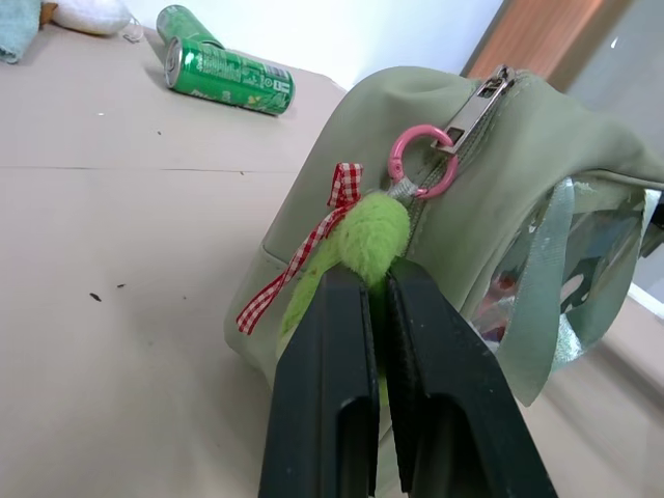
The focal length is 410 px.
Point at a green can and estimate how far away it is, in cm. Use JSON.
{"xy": [199, 70], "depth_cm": 41.5}
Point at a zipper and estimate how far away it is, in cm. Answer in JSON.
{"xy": [469, 125], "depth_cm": 11.8}
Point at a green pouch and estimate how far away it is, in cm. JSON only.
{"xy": [529, 244], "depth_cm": 13.0}
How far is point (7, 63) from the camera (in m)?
0.325
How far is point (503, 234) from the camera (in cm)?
11.1
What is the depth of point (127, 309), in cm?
19.3
